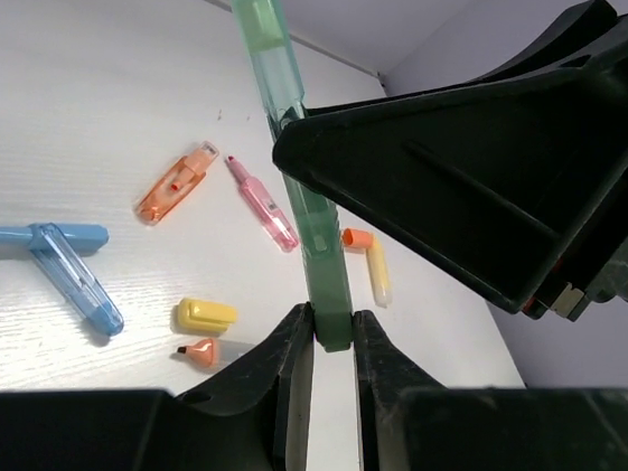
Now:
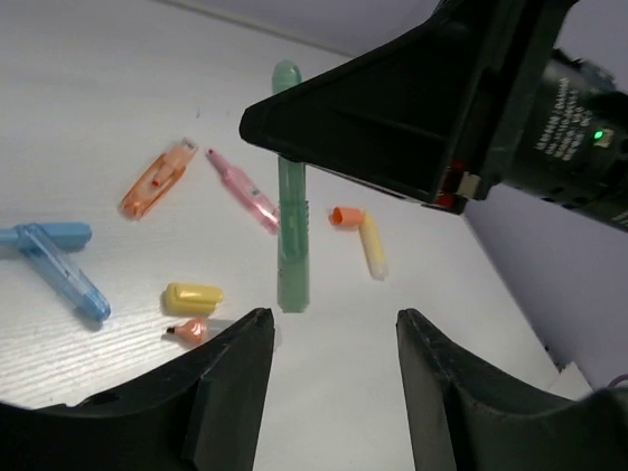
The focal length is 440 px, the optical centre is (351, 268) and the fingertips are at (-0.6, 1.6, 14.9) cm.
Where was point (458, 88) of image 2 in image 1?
[588, 170]
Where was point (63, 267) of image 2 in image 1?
[77, 274]
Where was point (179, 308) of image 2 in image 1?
[191, 325]
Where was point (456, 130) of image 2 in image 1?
[574, 228]
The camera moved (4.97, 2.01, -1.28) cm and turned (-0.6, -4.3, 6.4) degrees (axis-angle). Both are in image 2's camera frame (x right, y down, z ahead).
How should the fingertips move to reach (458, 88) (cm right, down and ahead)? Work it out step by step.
Same point in image 1: (588, 170)
Lens distortion: small
Corrected for the turn = (588, 170) rotated by (0.6, 4.3, -6.4) degrees = (620, 132)
Disparity in x = 620 - 458 = 162 px
Pixels from centre = 620 - 351 = 269 px
Depth = (focal length * move right - pixels from centre * move ahead) / disparity = (440 * 4.97 - 269 * (-1.28)) / 162 = (2186.8 - (-344.32)) / 162 = 2531.12 / 162 = 15.6 cm
Right of the camera = (x - centre x) * depth / focal length = (458 - 351) * 15.6 / 440 = 3.8 cm
Down from the camera = (y - centre y) * depth / focal length = (88 - 268) * 15.6 / 440 = -6.4 cm
From the fingertips = (right, down, depth) - fingertips = (3.8, -6.4, 15.6) - (-0.6, 1.6, 14.9) = (4.4, -8.0, 0.7) cm
Would closing now pinch that exact spot? no
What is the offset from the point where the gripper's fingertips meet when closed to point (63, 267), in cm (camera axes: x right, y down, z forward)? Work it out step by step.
Same point in image 1: (77, 274)
Lens distortion: small
Corrected for the turn = (77, 274) rotated by (0.6, 4.3, -6.4) degrees = (123, 297)
Disparity in x = 123 - 63 = 60 px
Pixels from centre = 123 - 351 = -228 px
Depth = (focal length * move right - pixels from centre * move ahead) / disparity = (440 * 4.97 - (-228) * (-1.28)) / 60 = (2186.8 - 291.84) / 60 = 1894.96 / 60 = 31.6 cm
Right of the camera: about -21.0 cm
Down from the camera: about 0.0 cm
From the fingertips = (right, down, depth) - fingertips = (-21.0, 0.0, 31.6) - (-0.6, 1.6, 14.9) = (-20.4, -1.6, 16.7) cm
Would closing now pinch that exact spot? no
